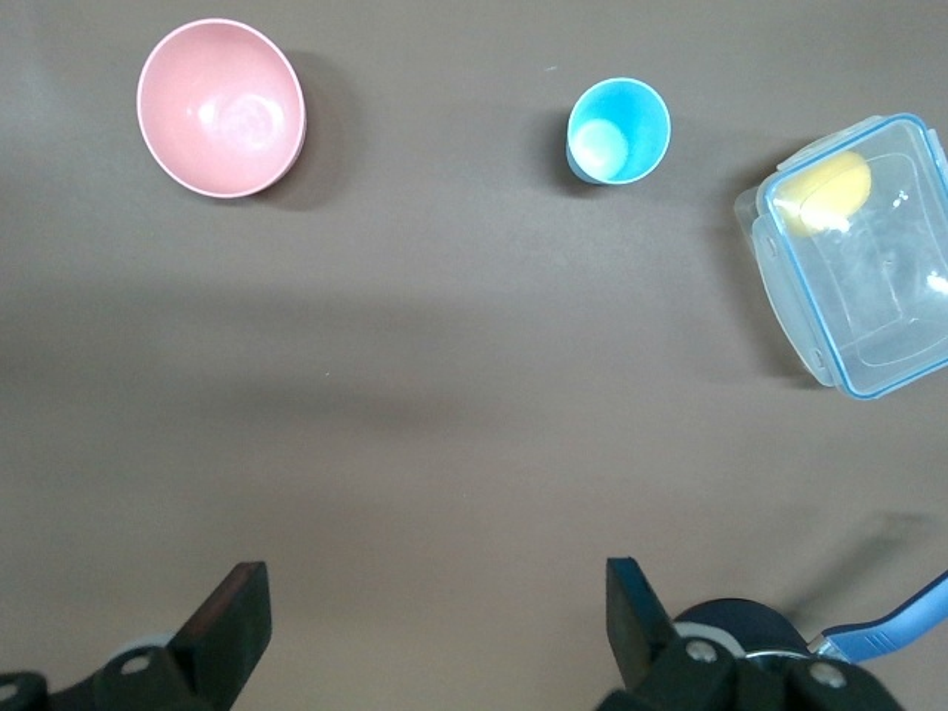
* **gripper centering move for the sky-blue cup:** Right: 13.6 centimeters / up: 22.2 centimeters
